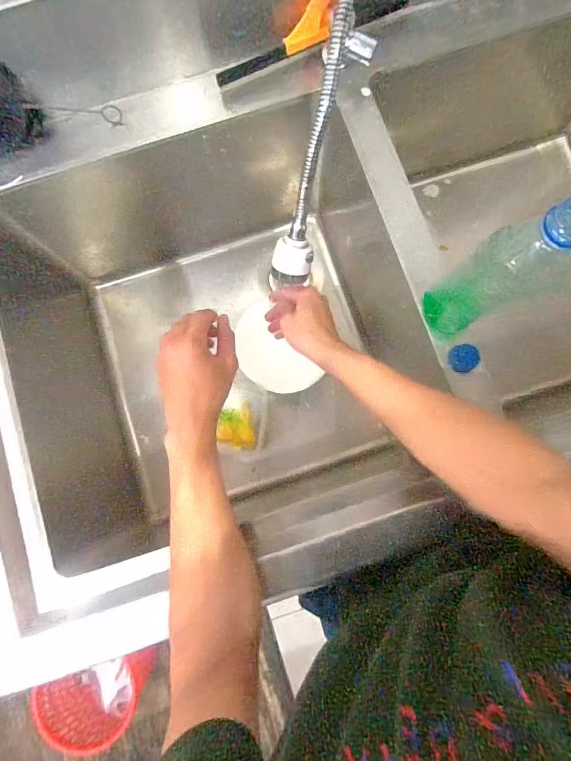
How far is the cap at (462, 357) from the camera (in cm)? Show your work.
Opposite edges: (447, 358), (480, 358)
True size ≈ 3.9 cm
Size in pixels = 480 - 447 = 33 px
Focal length ≈ 390 px
Depth = focal length · true size / size in pixels = 390 · 3.9 / 33 = 46.1 cm
